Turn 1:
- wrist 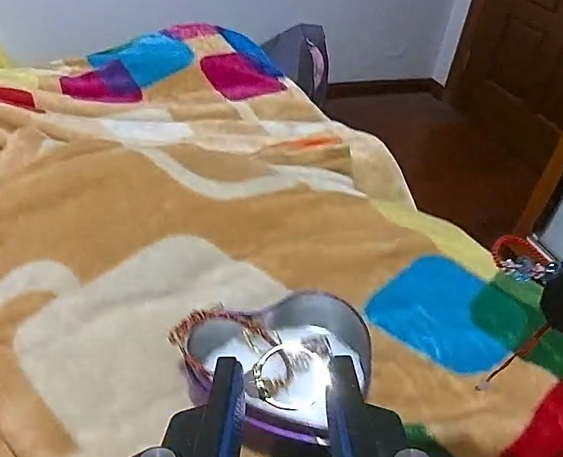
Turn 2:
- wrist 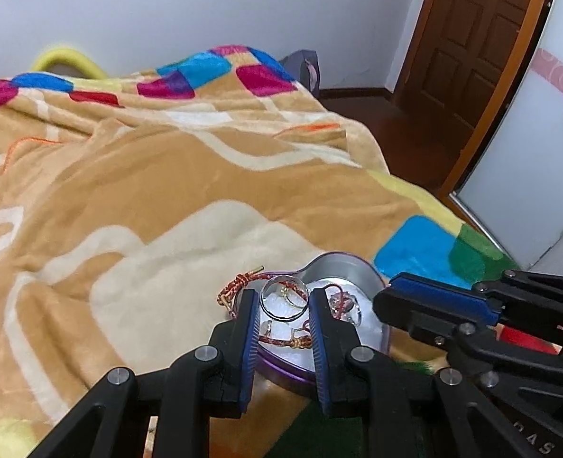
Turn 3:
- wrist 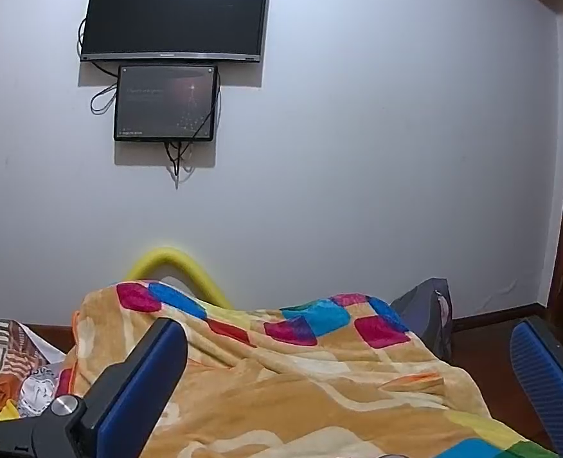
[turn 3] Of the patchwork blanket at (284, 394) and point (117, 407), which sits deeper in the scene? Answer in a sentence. Comparing how far the patchwork blanket at (284, 394) and point (117, 407) are from the camera, the farther is the patchwork blanket at (284, 394).
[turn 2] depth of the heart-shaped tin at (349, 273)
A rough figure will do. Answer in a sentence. The heart-shaped tin at (349, 273) sits 20 cm from the camera.
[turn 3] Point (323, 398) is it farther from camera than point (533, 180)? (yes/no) No
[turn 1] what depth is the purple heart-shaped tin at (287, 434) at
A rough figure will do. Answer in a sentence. From the lens, the purple heart-shaped tin at (287, 434) is about 20 cm away.
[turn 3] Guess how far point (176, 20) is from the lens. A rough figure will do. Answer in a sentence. The camera is separated from point (176, 20) by 132 cm.
